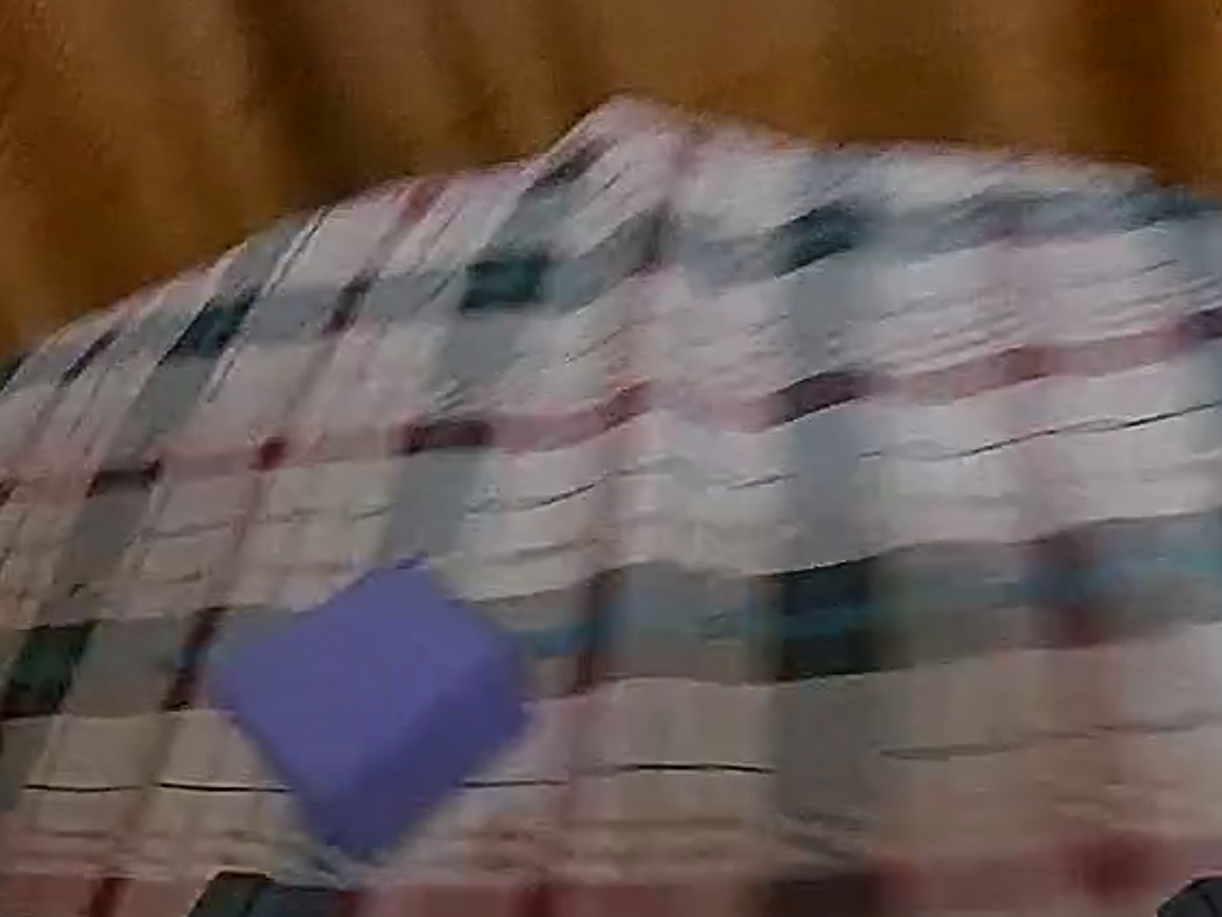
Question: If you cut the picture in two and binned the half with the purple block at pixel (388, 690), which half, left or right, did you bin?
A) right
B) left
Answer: B) left

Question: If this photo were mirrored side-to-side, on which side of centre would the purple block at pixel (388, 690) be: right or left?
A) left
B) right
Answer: B) right

